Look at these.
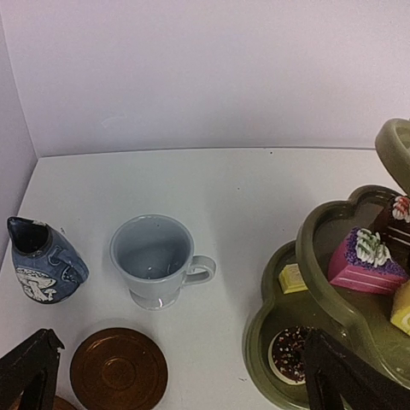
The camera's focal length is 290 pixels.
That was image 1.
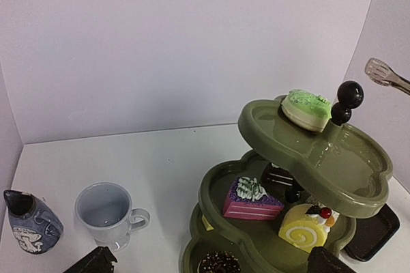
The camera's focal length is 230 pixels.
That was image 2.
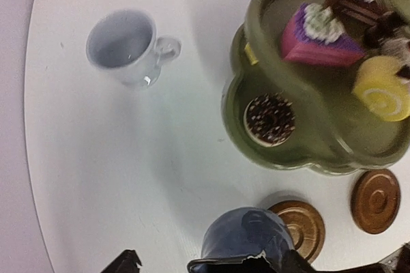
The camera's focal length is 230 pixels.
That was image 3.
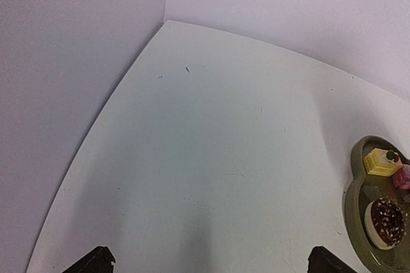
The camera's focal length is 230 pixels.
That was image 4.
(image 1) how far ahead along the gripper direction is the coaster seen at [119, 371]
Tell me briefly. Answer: 4.3 inches or so.
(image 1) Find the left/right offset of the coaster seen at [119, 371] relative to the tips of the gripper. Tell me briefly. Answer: Maybe 2.8 inches to the left.
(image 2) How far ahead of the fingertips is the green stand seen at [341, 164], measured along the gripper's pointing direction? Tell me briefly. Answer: Estimated 5.0 inches.
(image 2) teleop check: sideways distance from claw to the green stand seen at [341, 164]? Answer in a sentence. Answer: It comes to 5.4 inches to the right.
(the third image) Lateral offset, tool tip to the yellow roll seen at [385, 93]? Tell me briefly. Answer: About 5.8 inches to the right.
